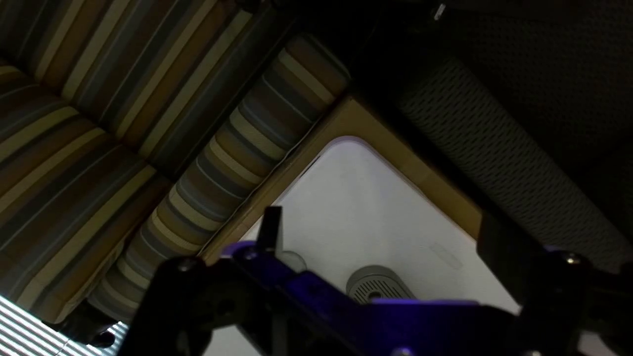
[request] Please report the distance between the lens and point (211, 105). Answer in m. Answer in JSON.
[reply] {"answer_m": 0.83}
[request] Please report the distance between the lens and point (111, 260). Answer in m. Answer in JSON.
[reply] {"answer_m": 0.75}
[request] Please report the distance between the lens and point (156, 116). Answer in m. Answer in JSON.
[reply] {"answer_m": 0.84}
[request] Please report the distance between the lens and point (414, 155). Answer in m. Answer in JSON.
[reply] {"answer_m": 0.59}
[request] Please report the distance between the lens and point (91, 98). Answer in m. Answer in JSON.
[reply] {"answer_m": 0.83}
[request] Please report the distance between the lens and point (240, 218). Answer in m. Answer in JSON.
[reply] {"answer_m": 0.69}
